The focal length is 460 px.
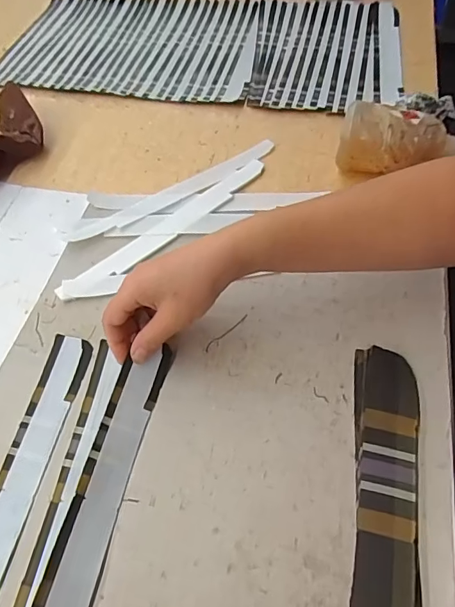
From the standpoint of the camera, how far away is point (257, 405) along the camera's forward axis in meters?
0.365

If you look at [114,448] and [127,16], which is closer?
[114,448]

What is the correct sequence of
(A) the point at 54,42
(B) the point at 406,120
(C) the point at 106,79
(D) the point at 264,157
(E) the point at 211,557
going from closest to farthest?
(E) the point at 211,557, (B) the point at 406,120, (D) the point at 264,157, (C) the point at 106,79, (A) the point at 54,42

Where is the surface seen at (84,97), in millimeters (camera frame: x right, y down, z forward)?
(-189, -272, 601)

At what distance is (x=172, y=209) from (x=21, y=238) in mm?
163

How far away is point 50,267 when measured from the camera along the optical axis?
1.486 ft

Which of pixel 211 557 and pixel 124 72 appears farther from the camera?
pixel 124 72

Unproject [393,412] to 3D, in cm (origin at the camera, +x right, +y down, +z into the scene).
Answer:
(12.0, 7.9, 34.5)

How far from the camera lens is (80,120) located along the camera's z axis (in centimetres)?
58.3

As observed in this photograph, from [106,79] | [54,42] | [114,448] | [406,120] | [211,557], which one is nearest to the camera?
[211,557]

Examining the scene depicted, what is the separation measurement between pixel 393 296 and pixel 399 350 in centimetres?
5.5

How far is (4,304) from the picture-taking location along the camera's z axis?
0.433 meters

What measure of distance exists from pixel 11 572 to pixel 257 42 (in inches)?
26.92

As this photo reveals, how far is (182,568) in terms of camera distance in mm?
304

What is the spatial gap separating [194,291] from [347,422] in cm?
15.1

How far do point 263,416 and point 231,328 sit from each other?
84 mm

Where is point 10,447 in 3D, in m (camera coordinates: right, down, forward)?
(-0.170, 0.113, 0.353)

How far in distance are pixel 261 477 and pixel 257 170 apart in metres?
0.321

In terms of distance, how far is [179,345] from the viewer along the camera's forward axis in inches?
15.66

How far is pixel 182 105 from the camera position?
58.8 centimetres

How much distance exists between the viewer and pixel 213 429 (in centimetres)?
35.7

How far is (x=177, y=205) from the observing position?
1.611 ft
